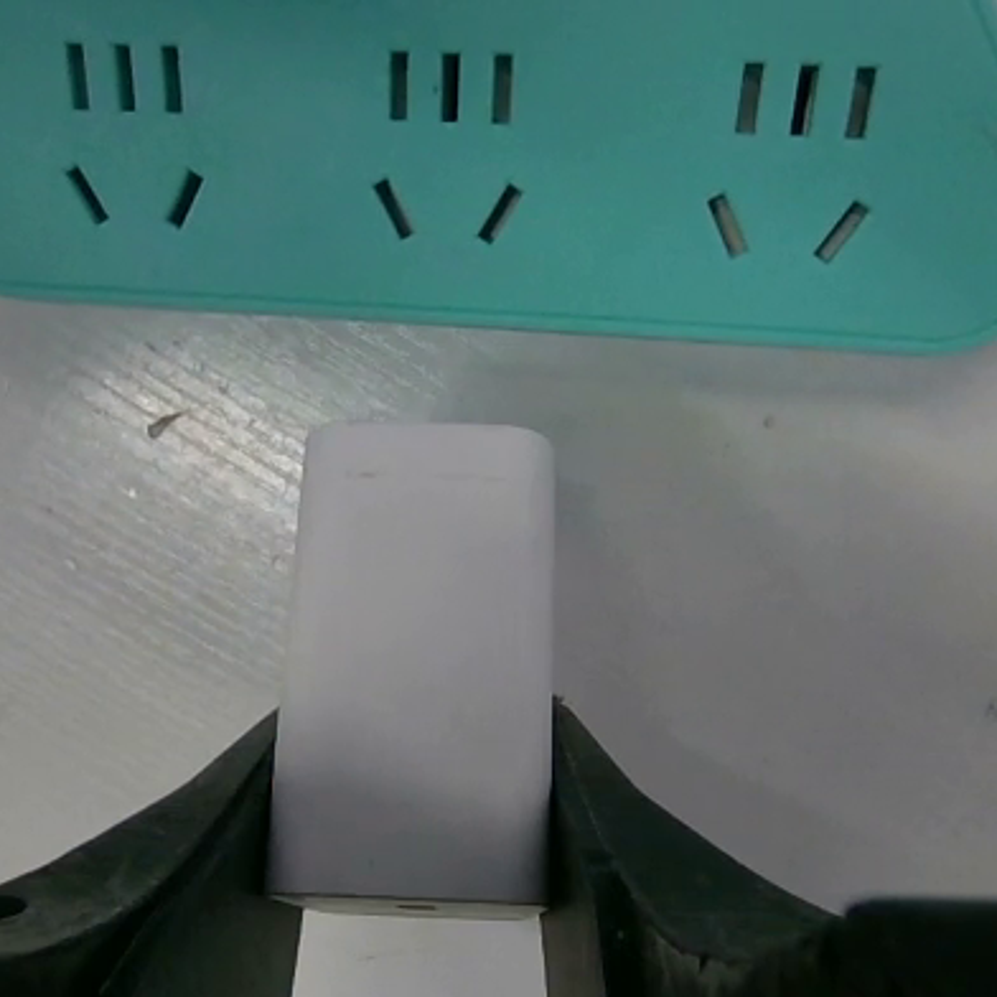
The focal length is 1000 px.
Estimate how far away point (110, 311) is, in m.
0.168
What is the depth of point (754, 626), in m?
0.165
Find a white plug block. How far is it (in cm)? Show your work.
Position in the image: (413, 756)
Edge pixels: (287, 664), (549, 674)
Size in pixels = √((549 − 287)² + (674 − 664)²) = 262 px
Actual size ≈ 3.3 cm
Depth = focal length × actual size / size in pixels = 1000 × 3.3 / 262 = 12.6 cm
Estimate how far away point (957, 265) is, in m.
0.120
